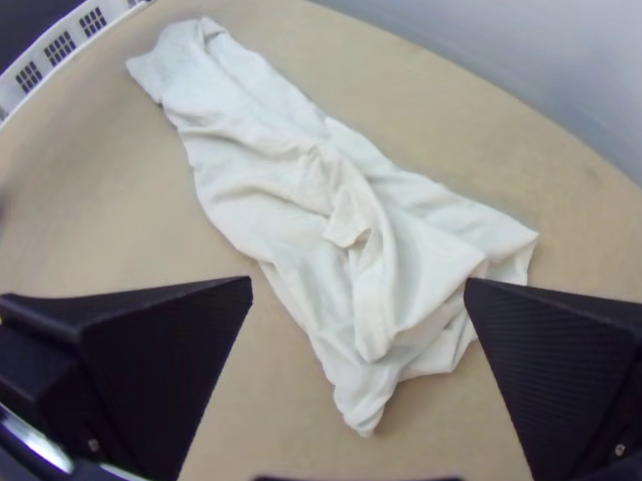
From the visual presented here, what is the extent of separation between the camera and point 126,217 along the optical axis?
34.2 cm

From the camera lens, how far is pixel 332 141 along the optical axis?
340 millimetres

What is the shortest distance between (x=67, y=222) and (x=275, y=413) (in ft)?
1.11

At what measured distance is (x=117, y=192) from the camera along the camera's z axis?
14.07 inches

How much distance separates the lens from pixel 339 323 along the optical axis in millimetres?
245

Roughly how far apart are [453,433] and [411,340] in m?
0.10

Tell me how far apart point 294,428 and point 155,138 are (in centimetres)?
36.2

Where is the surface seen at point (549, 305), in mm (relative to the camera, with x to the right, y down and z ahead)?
(48, 16, 60)

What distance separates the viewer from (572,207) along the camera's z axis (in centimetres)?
29.6

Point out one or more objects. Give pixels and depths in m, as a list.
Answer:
- shirt (282,172): 0.308 m

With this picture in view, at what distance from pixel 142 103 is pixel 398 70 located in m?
0.36

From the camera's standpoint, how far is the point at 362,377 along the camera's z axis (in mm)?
218

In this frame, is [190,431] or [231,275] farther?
[231,275]

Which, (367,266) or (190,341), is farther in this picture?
(367,266)

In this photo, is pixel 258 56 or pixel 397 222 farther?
pixel 258 56

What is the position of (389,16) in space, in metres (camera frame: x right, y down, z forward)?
(0.121, -0.421, 0.533)

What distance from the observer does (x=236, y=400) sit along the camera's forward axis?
0.864ft

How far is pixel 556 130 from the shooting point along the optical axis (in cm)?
33.6
